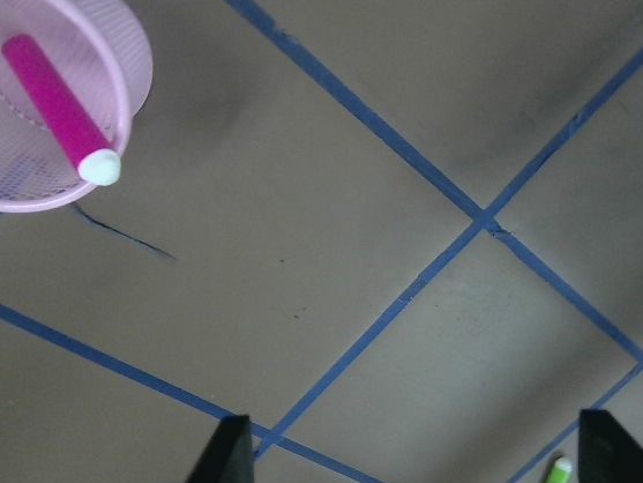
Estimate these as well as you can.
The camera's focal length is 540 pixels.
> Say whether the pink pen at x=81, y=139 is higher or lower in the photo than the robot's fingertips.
higher
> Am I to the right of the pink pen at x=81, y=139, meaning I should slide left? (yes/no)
yes
